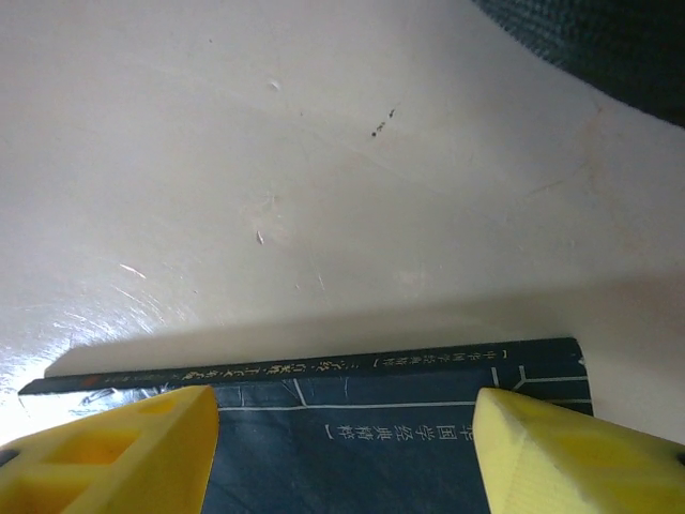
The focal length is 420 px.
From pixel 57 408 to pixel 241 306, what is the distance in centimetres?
9.7

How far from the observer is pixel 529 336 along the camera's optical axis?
0.308 feet

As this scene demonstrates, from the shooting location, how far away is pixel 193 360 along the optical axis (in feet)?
0.428

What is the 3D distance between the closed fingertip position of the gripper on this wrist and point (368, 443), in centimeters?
2.5

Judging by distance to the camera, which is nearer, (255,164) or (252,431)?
(255,164)

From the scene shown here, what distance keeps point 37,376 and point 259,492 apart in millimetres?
100

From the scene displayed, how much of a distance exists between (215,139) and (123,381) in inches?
3.57

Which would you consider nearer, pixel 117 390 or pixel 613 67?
pixel 613 67

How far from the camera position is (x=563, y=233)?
8.3 cm

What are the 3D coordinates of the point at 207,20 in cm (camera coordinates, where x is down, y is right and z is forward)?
(-5.0, -2.8, 8.7)

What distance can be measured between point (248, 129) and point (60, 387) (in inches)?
4.91

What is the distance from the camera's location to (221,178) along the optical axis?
10.2 cm

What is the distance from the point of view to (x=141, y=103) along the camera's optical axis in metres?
0.100

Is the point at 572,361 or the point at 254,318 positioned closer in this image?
the point at 572,361

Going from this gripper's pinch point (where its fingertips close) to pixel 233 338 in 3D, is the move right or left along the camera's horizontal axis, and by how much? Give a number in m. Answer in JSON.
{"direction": "left", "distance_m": 0.032}

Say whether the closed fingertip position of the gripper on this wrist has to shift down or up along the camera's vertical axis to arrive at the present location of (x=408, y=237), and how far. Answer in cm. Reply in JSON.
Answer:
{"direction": "up", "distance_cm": 3.8}

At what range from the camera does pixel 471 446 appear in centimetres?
10.2

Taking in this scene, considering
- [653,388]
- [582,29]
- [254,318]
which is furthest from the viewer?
[254,318]

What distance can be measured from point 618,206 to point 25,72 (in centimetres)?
14.1

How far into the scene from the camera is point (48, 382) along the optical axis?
15.6 centimetres

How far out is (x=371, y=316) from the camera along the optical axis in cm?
10.4

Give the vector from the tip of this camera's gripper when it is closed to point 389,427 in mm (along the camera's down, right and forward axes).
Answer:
(11, 11, 15)

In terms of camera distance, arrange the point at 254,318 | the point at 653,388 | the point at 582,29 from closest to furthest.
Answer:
the point at 582,29, the point at 653,388, the point at 254,318

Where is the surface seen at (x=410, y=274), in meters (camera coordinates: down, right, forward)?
(0.004, 0.016, 0.097)

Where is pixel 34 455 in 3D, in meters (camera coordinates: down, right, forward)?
(0.030, -0.046, 0.063)

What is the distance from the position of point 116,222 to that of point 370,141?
0.077m

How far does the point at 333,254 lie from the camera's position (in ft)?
0.330
